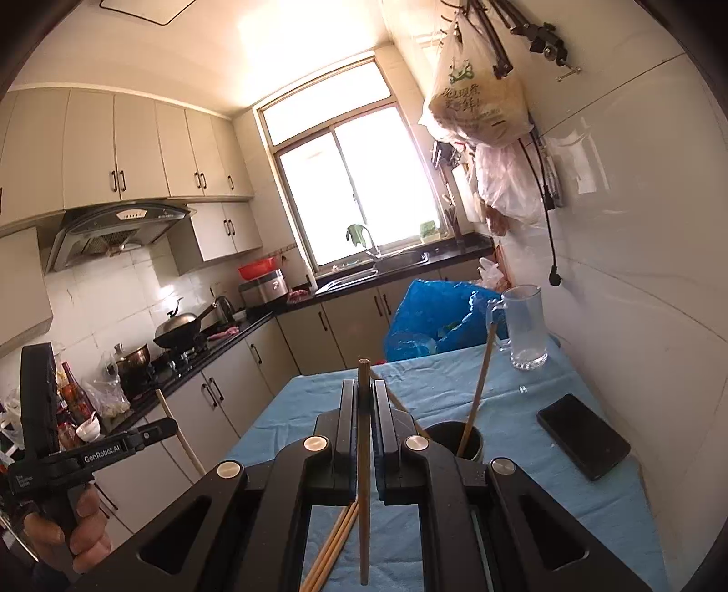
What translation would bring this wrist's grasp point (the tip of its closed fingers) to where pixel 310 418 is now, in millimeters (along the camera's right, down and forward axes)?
(-107, 187, 447)

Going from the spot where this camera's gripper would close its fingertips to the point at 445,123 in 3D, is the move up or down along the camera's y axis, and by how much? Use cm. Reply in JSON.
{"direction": "up", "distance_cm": 48.1}

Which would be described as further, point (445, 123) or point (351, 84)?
point (351, 84)

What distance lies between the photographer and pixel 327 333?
70.42 inches

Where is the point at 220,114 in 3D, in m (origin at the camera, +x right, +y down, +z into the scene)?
(-1.228, -1.779, 1.776)

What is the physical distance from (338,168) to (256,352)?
154.3cm

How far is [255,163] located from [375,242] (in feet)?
4.256

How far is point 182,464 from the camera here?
87.9 centimetres

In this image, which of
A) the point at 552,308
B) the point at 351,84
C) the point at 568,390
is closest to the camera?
the point at 568,390

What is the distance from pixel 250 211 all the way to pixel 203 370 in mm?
1581

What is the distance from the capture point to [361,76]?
1.701 meters

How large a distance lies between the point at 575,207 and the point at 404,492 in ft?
2.053

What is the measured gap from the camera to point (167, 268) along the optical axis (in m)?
1.603

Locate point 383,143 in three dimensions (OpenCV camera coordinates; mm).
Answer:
(190, -1337, 1876)

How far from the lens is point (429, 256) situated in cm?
173.0

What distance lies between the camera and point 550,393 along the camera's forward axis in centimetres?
38.1

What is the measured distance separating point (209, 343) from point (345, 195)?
4.926 ft

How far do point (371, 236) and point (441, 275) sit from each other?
84.3cm

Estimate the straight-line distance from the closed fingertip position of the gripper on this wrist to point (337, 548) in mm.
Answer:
279

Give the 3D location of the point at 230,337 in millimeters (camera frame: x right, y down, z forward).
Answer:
(-719, 121, 1455)

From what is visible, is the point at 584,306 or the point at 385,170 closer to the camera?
the point at 584,306

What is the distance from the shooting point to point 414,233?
206.6 centimetres

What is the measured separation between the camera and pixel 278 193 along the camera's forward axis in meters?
2.109

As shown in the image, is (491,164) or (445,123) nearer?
(445,123)

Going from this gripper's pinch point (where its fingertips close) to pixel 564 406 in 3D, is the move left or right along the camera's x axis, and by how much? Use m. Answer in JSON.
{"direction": "right", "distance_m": 0.318}

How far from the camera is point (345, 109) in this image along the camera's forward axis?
1.843 metres

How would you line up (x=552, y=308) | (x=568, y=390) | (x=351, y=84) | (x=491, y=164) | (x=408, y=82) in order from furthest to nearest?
(x=351, y=84) → (x=408, y=82) → (x=552, y=308) → (x=491, y=164) → (x=568, y=390)
